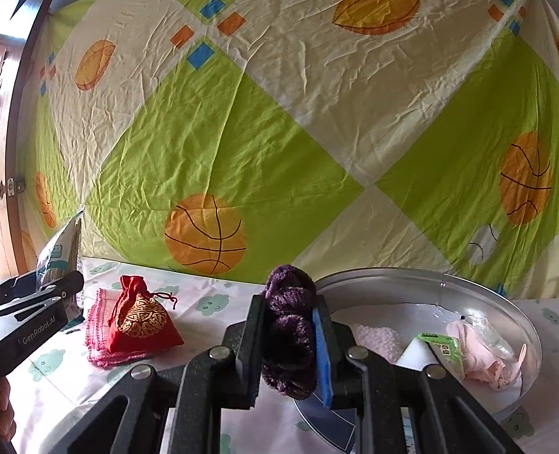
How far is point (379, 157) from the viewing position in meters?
0.329

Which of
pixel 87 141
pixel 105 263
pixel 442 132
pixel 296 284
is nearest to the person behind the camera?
pixel 296 284

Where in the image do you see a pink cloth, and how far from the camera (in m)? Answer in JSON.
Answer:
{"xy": [486, 353], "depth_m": 0.177}

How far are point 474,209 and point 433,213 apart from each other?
3.03 inches

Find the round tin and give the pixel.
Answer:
(528, 328)

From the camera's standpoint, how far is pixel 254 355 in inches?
3.00

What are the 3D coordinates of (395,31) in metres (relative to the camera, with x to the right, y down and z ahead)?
(0.168, -0.292, 0.273)

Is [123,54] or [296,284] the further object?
[123,54]

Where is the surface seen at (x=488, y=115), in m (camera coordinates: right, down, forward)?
(0.329, -0.182, 0.283)

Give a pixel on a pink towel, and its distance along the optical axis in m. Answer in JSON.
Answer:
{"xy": [97, 325], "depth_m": 0.237}

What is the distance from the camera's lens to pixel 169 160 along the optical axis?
0.380 metres

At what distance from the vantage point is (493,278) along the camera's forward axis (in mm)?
333

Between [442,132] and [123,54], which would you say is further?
[123,54]

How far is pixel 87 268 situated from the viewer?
18.25 inches

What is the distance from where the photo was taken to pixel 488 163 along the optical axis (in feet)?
0.997

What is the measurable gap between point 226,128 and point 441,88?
0.323 metres

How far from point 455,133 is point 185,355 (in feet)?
1.520

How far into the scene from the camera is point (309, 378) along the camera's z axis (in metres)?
0.096

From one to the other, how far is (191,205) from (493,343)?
44.8 cm

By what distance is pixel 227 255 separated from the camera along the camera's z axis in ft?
1.384
